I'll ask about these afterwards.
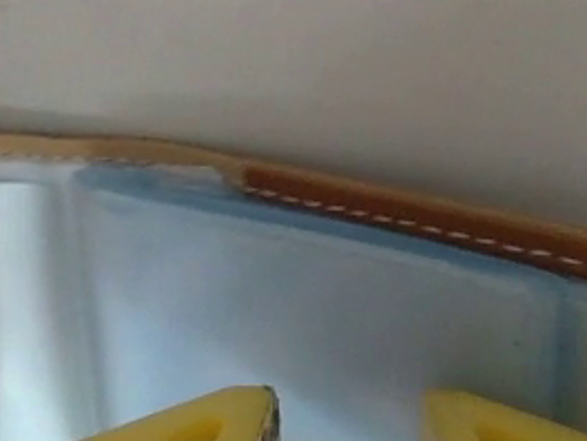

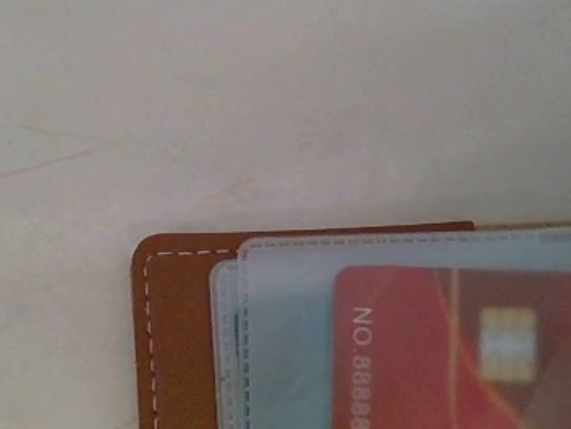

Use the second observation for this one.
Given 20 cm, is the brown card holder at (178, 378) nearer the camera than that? Yes
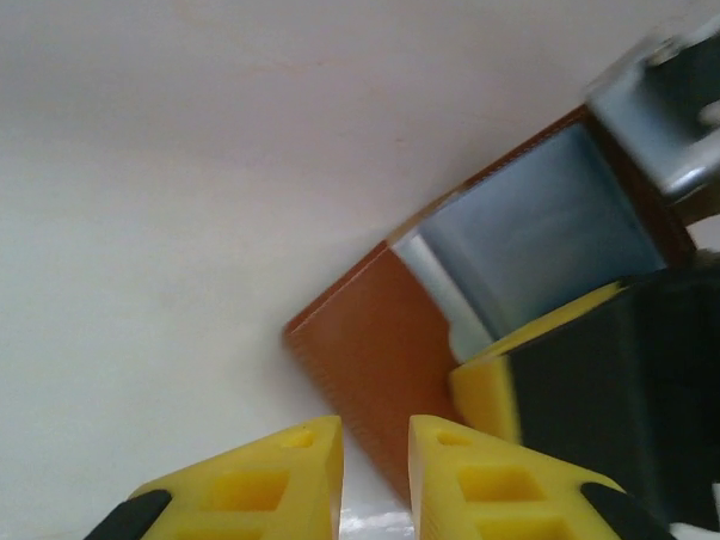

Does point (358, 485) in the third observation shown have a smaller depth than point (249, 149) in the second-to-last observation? No
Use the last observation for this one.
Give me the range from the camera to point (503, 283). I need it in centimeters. About 19.5 cm
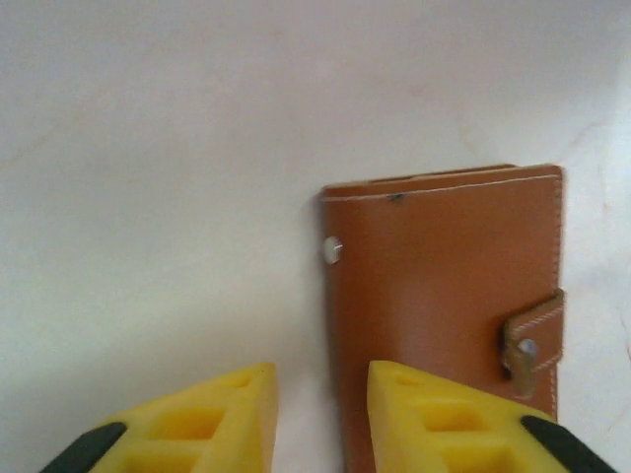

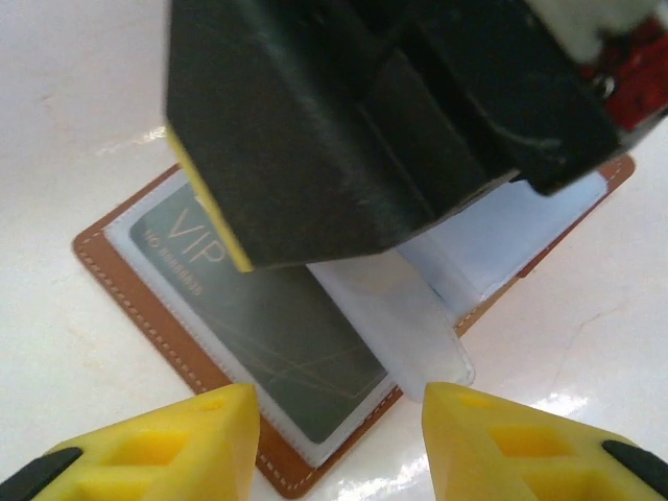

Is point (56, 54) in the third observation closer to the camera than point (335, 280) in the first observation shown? No
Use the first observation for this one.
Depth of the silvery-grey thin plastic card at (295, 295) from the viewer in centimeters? About 11.1 cm
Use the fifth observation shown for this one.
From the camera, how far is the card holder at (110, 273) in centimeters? About 13.0 cm
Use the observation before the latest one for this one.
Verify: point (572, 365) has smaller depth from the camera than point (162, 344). No
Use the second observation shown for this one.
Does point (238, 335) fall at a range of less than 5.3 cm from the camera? No
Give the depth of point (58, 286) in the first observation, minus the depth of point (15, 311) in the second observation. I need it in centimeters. 2.6 cm
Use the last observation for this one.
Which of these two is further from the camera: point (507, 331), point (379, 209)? Point (507, 331)
